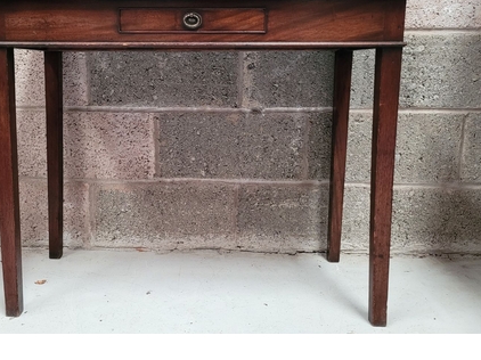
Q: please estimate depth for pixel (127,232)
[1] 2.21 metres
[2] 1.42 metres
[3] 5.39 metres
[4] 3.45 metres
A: 1
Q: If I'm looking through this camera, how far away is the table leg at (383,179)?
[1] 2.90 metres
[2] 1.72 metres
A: 2
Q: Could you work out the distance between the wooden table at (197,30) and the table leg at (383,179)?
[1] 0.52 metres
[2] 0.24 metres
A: 1
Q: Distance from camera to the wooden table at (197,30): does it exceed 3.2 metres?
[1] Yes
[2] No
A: 2
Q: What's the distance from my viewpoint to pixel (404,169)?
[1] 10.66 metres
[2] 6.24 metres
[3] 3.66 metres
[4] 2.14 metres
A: 4
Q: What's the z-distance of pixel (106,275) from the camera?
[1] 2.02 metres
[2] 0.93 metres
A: 1
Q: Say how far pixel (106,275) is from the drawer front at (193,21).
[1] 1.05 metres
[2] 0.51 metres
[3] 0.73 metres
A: 3
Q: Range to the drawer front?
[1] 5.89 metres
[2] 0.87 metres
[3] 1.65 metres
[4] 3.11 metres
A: 3
